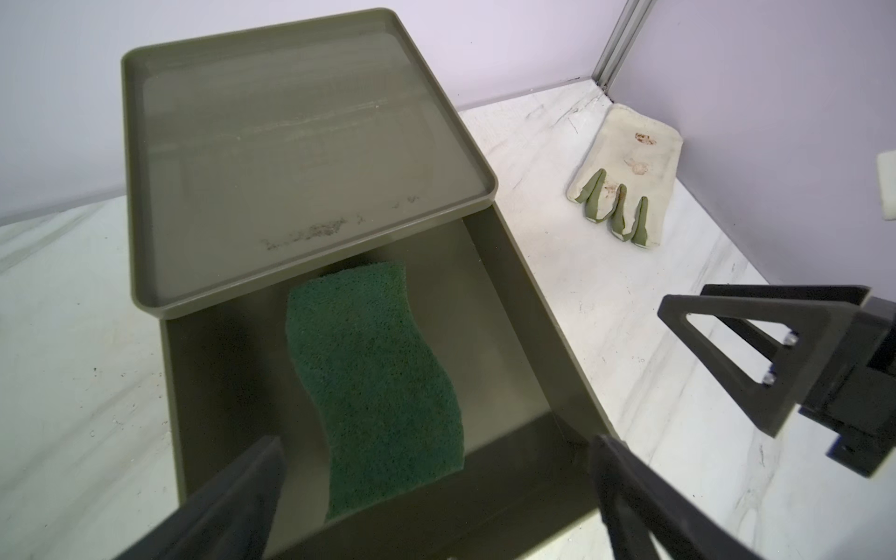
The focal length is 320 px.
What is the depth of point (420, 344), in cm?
17.4
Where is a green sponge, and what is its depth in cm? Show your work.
Position in the image: (374, 367)
Edge pixels: (312, 400), (445, 371)
Size in the image = √((445 − 312)² + (400 − 371)²) = 136 px
True size ≈ 7.0 cm
Distance from the camera = focal length × true size / size in the image = 320 × 7.0 / 136 = 16.5 cm
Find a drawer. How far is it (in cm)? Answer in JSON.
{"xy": [538, 320], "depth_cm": 19.1}
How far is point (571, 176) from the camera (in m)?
0.496
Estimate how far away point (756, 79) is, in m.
0.438
